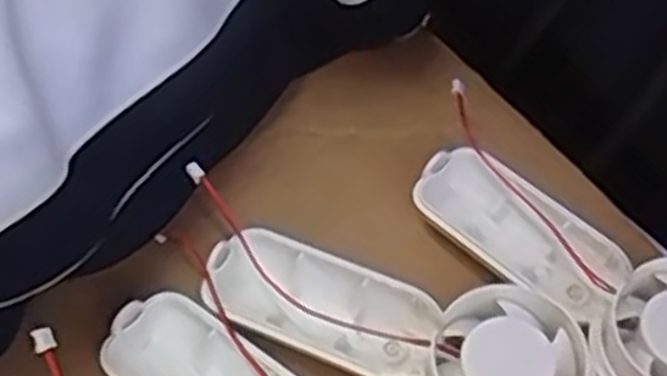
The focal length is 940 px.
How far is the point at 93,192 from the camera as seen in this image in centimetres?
26.2

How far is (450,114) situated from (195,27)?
0.095m

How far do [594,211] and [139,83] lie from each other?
0.148m

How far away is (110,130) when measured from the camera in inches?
10.38

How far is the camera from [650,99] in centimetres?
25.7

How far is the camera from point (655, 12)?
237 millimetres

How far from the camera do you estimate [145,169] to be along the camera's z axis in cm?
27.4

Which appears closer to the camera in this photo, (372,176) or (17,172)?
(17,172)

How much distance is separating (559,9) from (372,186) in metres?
0.085

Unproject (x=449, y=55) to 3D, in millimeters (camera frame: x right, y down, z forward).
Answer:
(42, -48, 340)

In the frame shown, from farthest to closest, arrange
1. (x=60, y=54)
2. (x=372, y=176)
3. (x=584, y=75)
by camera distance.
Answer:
(x=372, y=176) → (x=584, y=75) → (x=60, y=54)

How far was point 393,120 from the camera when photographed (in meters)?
0.324

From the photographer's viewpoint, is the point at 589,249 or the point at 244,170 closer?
the point at 589,249

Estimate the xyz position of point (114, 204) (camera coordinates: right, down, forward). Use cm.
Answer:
(-6.2, 0.4, 26.7)

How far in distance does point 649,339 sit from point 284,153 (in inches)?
5.24

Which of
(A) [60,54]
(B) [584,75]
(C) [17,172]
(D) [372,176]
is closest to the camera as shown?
(C) [17,172]

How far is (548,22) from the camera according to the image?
27.9 centimetres

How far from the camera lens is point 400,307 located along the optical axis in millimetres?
271

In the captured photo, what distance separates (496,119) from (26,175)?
0.553 ft

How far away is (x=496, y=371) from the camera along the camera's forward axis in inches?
9.55

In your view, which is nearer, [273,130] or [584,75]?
[584,75]

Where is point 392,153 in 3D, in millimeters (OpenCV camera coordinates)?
(20, -12, 318)
